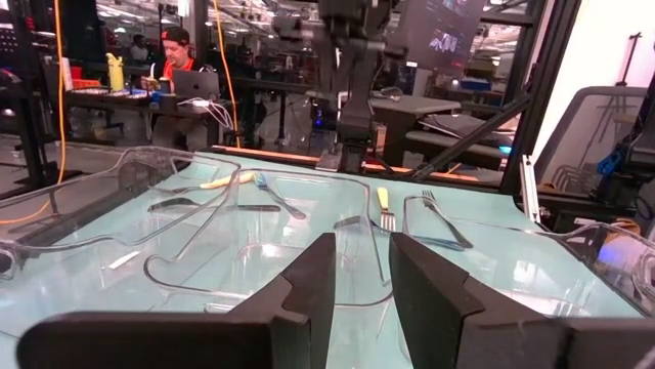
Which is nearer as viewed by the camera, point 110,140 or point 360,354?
point 360,354

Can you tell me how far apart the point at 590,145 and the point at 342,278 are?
130.1cm

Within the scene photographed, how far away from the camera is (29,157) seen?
8.238 ft

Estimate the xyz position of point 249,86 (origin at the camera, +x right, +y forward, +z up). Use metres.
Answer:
(-0.859, 3.495, 1.068)

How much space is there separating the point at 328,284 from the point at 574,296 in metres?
0.49

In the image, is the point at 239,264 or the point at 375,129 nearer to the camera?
the point at 239,264

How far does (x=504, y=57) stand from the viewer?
3497 millimetres

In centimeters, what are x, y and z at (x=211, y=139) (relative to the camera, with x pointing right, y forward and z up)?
(-85.1, 236.2, 34.2)

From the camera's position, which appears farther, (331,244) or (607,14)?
(607,14)

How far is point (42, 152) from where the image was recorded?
100.08 inches

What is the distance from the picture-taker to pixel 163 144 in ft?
8.93

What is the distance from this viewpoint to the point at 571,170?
1.27 metres

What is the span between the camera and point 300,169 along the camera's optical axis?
778mm

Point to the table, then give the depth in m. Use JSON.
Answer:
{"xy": [307, 223], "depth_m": 0.539}

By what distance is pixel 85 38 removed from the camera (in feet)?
11.28

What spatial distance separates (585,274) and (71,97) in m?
2.54

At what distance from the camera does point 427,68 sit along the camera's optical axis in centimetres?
118.7

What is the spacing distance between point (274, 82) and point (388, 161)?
266.2 cm
